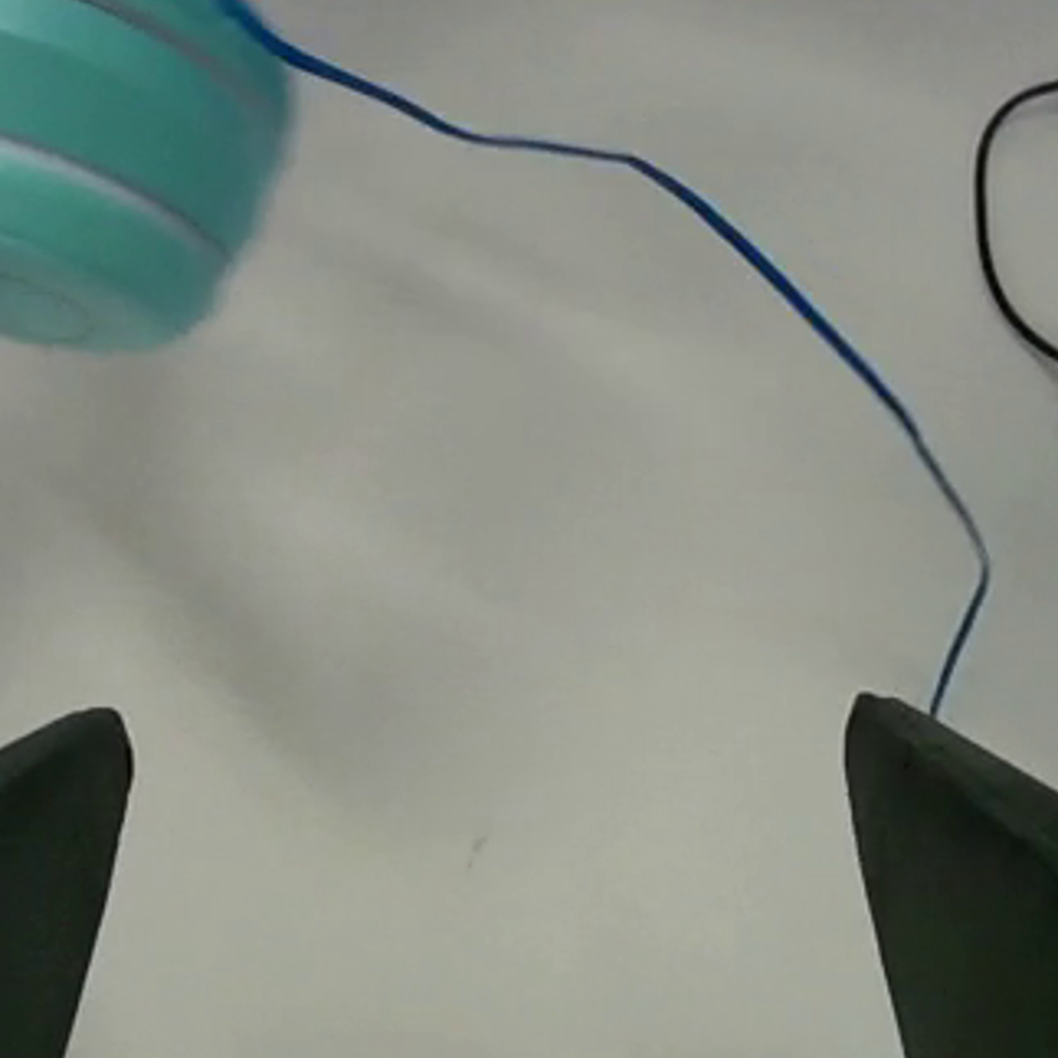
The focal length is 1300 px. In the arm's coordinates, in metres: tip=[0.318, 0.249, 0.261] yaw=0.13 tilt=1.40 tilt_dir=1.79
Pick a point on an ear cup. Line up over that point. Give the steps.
Ear cup: at (40, 142)
Spot straight below the gripper: (940, 1021)
Gap right in the picture ≈ -0.058 m
Gap up in the picture ≈ 0.093 m
Picture right, in the arm's axes = (cos(yaw), sin(yaw)) = (cos(0.13), sin(0.13)) = (0.992, 0.130)
Picture up, in the arm's axes = (-sin(yaw), cos(yaw)) = (-0.130, 0.992)
Move = gap right × picture right + gap up × picture up = -0.058 × (0.992, 0.130) + 0.093 × (-0.130, 0.992) = (-0.070, 0.085) m
New position = tip + move = (0.318, 0.249) + (-0.070, 0.085) = (0.248, 0.334) m
Distance to move = √((-0.070)² + 0.085²) = 0.110 m
Lined up before the move (within 0.02 m)? 0.110 ≥ 0.02, so no
